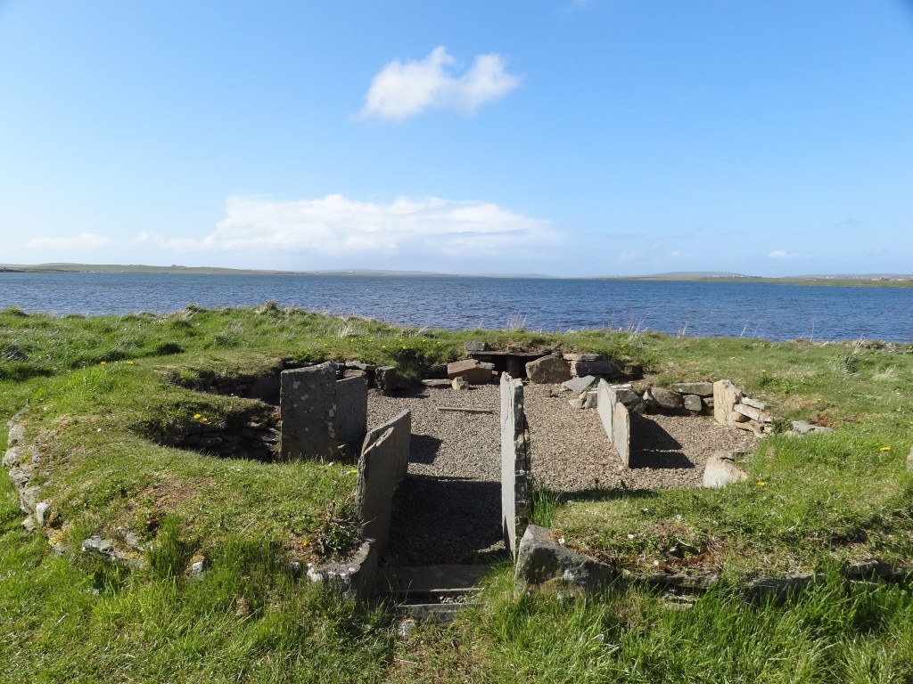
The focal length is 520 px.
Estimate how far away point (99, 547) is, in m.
4.26
